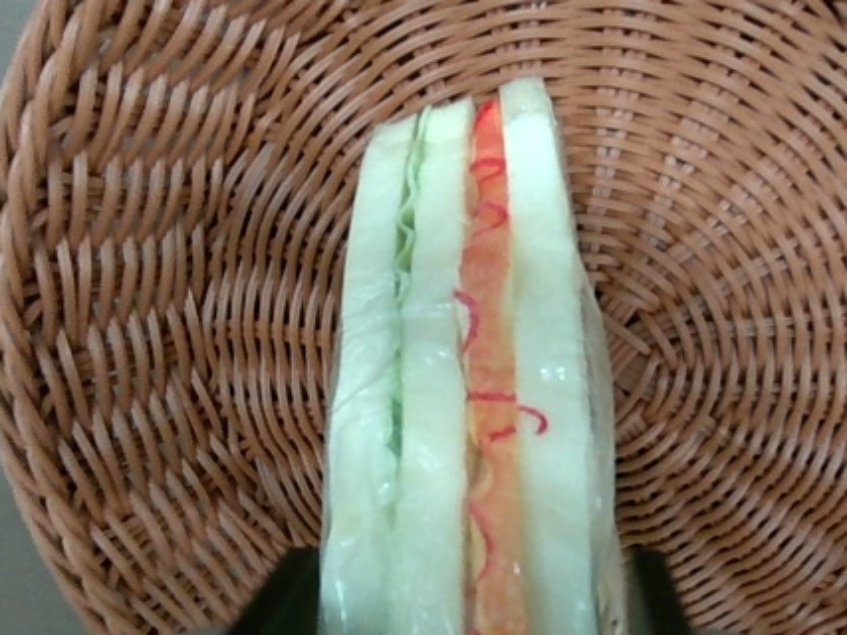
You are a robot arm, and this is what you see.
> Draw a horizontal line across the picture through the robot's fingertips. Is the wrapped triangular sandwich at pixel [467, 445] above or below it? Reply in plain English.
In the picture, the wrapped triangular sandwich at pixel [467, 445] is above the robot's fingertips.
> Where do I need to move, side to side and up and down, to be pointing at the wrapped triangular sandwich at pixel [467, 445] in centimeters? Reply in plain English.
You'd go 0.1cm left and 3.6cm up.
